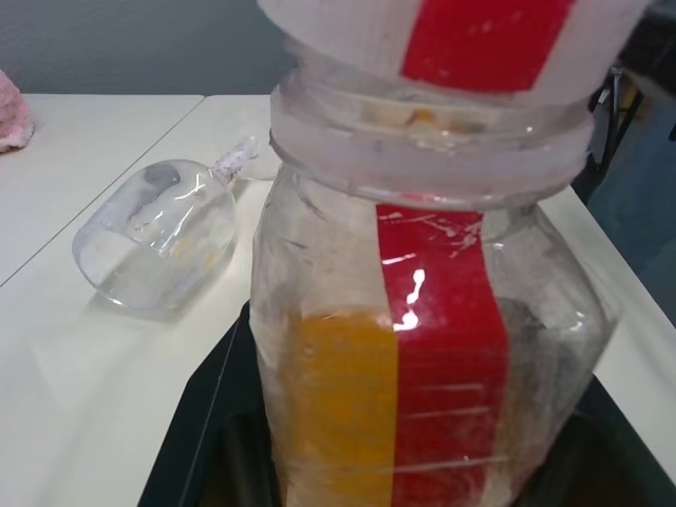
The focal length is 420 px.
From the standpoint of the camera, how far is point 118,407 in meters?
0.197

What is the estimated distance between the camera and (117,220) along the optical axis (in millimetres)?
229

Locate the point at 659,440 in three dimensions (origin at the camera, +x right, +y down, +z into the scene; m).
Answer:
(0.142, 0.082, 0.184)

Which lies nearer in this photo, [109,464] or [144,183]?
[109,464]

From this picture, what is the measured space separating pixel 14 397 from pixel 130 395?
0.057 meters

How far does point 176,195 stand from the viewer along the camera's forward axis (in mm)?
247

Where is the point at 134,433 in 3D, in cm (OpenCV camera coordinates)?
(-9.2, 8.0, 18.6)

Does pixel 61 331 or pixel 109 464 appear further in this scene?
pixel 61 331

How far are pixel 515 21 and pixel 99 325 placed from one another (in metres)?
0.250

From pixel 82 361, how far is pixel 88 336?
0.019m

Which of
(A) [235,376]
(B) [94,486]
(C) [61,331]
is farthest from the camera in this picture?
(C) [61,331]

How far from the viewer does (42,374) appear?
0.698 ft

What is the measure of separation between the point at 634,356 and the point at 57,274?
0.354m

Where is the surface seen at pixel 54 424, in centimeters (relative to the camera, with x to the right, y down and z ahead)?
(-13.2, 7.8, 19.0)

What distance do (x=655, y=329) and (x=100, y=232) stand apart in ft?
1.040

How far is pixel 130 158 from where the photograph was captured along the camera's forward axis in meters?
0.417

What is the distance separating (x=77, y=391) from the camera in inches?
8.05

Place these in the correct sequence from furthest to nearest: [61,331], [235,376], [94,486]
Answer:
[61,331] → [94,486] → [235,376]

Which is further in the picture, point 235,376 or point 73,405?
point 73,405

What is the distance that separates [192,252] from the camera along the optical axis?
0.844 feet

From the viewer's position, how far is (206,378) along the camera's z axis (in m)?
0.067

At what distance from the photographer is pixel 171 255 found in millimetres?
248

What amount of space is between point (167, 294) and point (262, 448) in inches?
8.27
